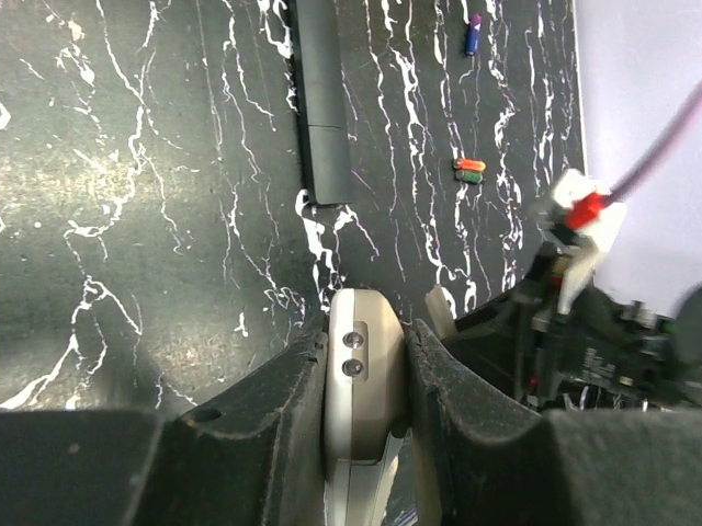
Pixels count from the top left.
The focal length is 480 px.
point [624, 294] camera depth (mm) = 751
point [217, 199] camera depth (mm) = 300
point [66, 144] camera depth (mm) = 245
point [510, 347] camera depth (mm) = 317
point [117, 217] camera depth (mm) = 260
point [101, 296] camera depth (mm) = 255
